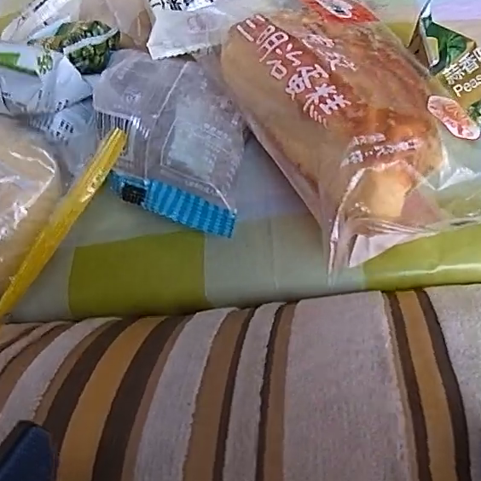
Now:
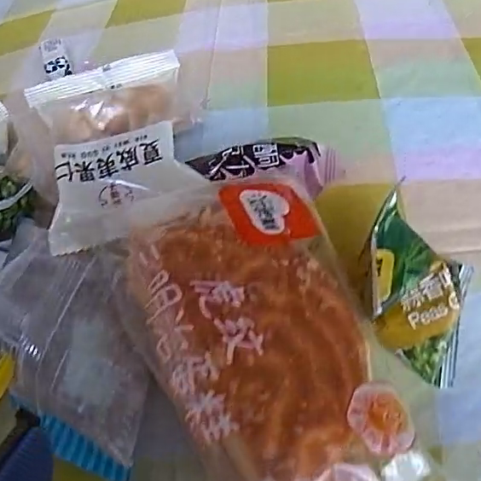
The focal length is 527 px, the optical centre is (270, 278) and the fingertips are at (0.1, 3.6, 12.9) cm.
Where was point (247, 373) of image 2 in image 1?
[347, 82]
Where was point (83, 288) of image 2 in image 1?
[183, 79]
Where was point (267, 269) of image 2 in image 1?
[345, 34]
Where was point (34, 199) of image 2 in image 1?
[120, 41]
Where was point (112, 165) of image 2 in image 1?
[196, 0]
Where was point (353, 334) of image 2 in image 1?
[418, 76]
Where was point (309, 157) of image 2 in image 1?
out of view
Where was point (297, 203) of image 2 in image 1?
[358, 5]
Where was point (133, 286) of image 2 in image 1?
[238, 49]
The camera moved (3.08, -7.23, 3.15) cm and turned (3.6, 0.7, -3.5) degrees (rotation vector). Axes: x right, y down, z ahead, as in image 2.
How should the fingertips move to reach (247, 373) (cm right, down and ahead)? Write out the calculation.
Same point in image 1: (347, 82)
Lens distortion: noticeable, but triangulation still works here
With the camera's turn undone = (347, 82) rotated by (-3.6, -0.7, 3.5) degrees = (349, 124)
Shift in y = 124 - 373 = -249 px
Pixels from centre = 124 - 278 = -154 px
Depth = (focal length × move down - pixels from centre × move ahead) / shift = (527 × (-7.23) - (-154) × 3.15) / (-249) = (-3810.21 - (-485.1)) / (-249) = -3325.11 / (-249) = 13.4 cm
Right of the camera = (x - centre x) × depth / focal length = (247 - 270) × 13.4 / 527 = -0.6 cm
Down from the camera = (y - centre y) × depth / focal length = (373 - 278) × 13.4 / 527 = 2.4 cm
From the fingertips = (right, down, depth) - fingertips = (-0.6, 2.4, 13.4) - (0.1, 3.6, 12.9) = (-0.7, -1.2, 0.5) cm
Between the fingers? maybe
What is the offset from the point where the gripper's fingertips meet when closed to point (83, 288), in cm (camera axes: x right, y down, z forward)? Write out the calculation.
Same point in image 1: (183, 79)
Lens distortion: too large to triangulate
Depth ≈ 17.0 cm
Right of the camera ≈ -6.3 cm
Down from the camera ≈ 0.3 cm
From the fingertips = (right, down, depth) - fingertips = (-6.3, 0.3, 17.0) - (0.1, 3.6, 12.9) = (-6.4, -3.3, 4.1) cm
Between the fingers? no
